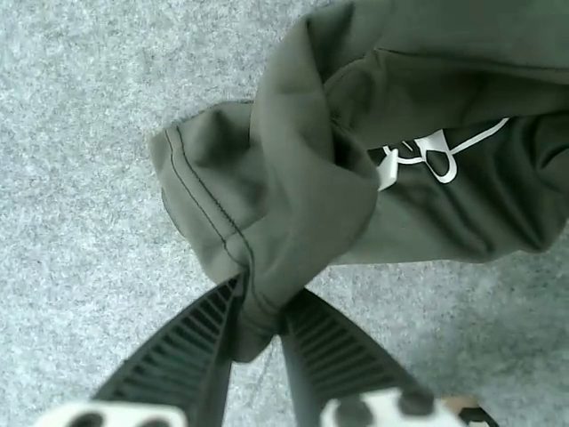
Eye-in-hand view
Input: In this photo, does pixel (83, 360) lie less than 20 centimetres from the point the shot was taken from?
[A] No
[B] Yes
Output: A
